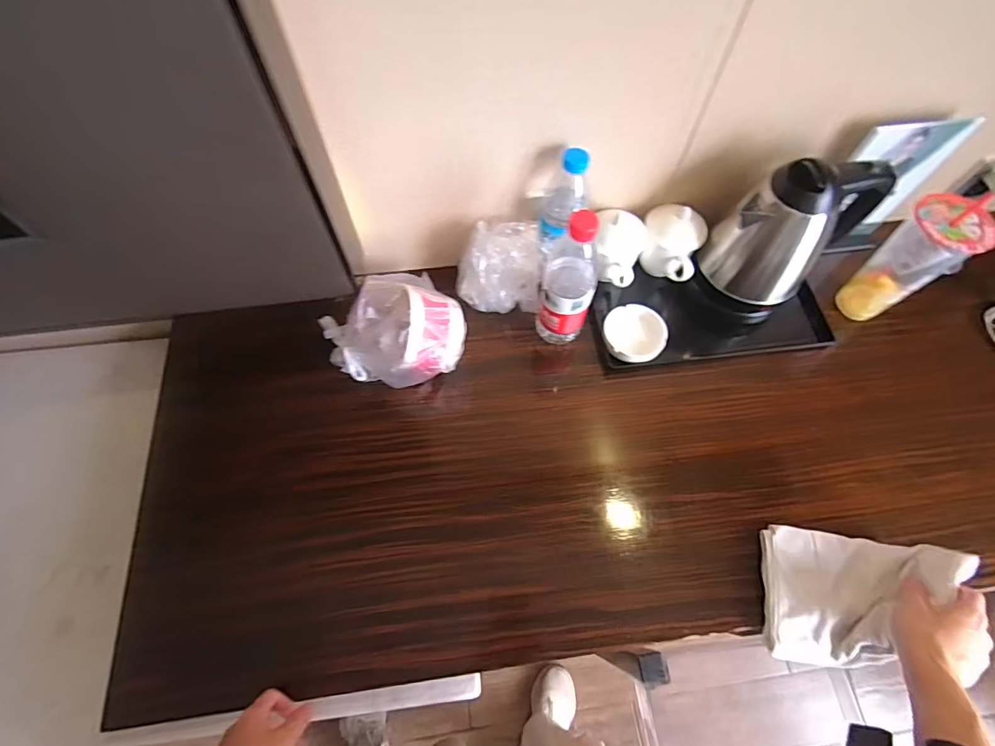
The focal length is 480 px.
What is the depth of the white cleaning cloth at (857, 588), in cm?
52.2
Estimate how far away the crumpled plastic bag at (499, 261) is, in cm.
67.2
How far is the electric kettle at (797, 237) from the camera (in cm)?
64.8
